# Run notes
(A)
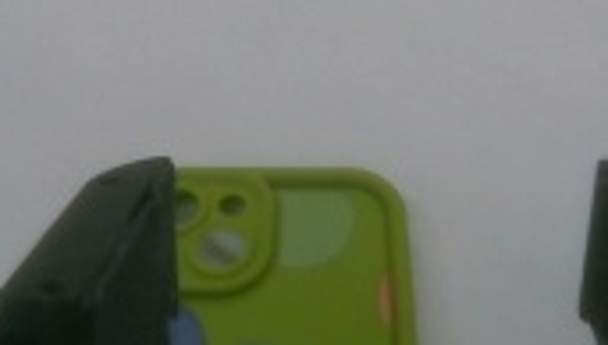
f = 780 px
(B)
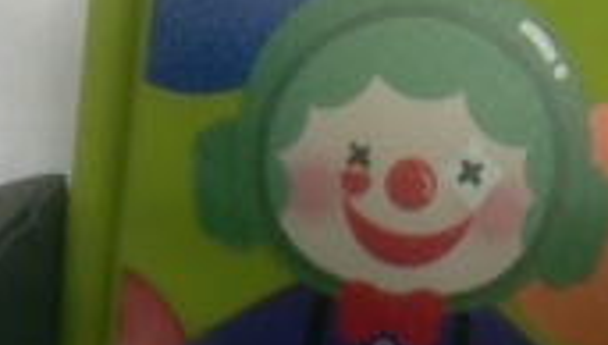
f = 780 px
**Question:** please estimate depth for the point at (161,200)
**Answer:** Approximately 82 millimeters

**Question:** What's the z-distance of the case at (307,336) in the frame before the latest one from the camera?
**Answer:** Approximately 181 millimeters

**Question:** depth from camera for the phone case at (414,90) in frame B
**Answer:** Approximately 78 millimeters

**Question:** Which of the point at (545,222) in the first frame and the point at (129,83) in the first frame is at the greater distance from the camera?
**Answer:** The point at (129,83) in the first frame

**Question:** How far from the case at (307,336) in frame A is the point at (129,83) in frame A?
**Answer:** Approximately 116 millimeters

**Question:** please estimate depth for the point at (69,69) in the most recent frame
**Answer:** Approximately 100 millimeters

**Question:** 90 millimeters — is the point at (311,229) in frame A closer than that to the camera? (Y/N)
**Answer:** N

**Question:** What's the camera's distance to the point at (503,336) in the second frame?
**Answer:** Approximately 82 millimeters

